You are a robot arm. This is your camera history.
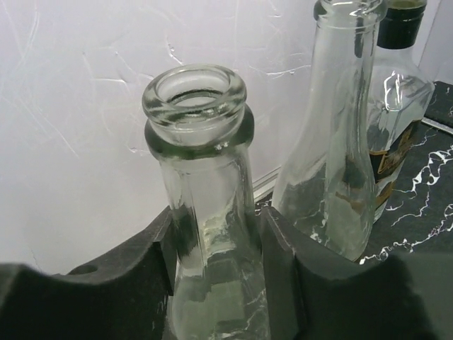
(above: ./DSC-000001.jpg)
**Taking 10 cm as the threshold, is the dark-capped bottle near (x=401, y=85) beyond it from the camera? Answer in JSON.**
{"estimate": true}

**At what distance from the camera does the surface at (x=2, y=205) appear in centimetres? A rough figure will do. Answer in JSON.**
{"estimate_cm": 30}

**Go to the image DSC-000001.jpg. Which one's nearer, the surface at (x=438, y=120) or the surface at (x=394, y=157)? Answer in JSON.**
{"estimate": "surface at (x=394, y=157)"}

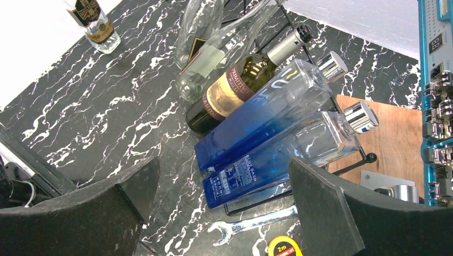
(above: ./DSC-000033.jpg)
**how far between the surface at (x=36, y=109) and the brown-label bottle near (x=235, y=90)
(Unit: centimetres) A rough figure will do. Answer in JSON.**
{"estimate_cm": 54}

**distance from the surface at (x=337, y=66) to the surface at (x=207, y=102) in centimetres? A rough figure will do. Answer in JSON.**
{"estimate_cm": 24}

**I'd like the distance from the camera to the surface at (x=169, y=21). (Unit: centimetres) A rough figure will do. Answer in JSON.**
{"estimate_cm": 68}

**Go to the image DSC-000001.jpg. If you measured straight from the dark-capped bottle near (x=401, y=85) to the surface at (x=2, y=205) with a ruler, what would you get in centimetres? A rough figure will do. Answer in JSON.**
{"estimate_cm": 38}

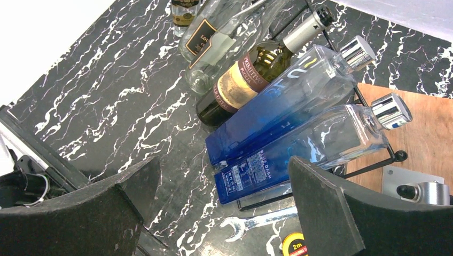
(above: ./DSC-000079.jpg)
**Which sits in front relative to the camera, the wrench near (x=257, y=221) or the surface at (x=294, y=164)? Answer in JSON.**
{"estimate": "surface at (x=294, y=164)"}

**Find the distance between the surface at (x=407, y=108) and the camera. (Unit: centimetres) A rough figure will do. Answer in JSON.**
{"estimate_cm": 23}

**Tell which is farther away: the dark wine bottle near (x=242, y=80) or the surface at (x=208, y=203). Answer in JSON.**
{"estimate": "surface at (x=208, y=203)"}

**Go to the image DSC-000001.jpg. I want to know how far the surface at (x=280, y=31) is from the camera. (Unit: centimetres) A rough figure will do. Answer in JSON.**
{"estimate_cm": 38}

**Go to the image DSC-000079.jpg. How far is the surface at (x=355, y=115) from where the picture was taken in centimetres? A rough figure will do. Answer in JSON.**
{"estimate_cm": 24}

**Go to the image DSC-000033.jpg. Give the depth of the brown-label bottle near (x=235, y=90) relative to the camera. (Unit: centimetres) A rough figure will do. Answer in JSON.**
{"estimate_cm": 40}

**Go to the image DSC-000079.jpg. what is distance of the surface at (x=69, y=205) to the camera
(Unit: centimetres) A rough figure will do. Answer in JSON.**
{"estimate_cm": 7}

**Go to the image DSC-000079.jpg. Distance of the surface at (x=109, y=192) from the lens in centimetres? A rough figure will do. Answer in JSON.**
{"estimate_cm": 9}

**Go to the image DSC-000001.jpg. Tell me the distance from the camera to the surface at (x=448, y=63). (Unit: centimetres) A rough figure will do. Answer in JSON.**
{"estimate_cm": 56}

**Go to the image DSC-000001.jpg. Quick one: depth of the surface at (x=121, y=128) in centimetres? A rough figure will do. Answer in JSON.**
{"estimate_cm": 33}

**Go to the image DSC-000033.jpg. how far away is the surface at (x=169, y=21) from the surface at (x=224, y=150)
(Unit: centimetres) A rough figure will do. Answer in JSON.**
{"estimate_cm": 48}

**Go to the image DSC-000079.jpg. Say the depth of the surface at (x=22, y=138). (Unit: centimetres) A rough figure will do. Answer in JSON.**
{"estimate_cm": 56}

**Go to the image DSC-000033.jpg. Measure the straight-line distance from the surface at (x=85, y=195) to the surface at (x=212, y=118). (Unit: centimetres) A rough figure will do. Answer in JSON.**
{"estimate_cm": 38}

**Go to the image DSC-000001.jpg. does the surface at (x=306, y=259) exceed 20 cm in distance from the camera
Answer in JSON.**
{"estimate": false}

